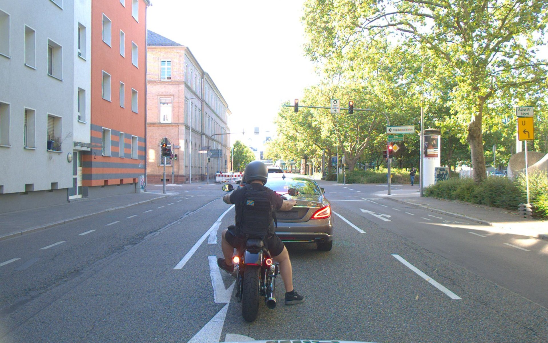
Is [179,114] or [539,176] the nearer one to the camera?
[539,176]

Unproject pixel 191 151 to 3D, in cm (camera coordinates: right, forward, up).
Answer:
(-919, 4853, 170)

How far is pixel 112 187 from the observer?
2514 centimetres

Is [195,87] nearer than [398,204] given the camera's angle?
No

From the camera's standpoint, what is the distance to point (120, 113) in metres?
25.9

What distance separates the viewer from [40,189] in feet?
55.3

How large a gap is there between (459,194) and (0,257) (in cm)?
1913

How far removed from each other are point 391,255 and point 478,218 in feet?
27.3

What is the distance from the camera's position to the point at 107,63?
2376cm

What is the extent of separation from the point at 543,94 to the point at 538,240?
1574 centimetres

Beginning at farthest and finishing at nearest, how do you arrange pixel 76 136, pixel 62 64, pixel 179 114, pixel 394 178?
pixel 394 178
pixel 179 114
pixel 76 136
pixel 62 64

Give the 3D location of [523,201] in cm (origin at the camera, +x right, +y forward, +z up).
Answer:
(856, 1609, -110)

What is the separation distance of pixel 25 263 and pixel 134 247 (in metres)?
2.07

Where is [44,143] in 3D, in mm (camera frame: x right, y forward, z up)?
(-8717, 17208, 910)

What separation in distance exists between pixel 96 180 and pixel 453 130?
17.2 meters

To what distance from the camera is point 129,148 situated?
90.8 feet

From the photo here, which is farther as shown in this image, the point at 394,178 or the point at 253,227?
the point at 394,178

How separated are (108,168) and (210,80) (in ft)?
137

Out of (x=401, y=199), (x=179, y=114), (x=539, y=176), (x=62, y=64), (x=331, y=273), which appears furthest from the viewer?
(x=179, y=114)

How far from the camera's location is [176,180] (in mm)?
47995

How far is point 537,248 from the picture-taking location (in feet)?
31.9

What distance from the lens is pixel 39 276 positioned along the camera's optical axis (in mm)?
6841

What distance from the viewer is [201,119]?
2371 inches
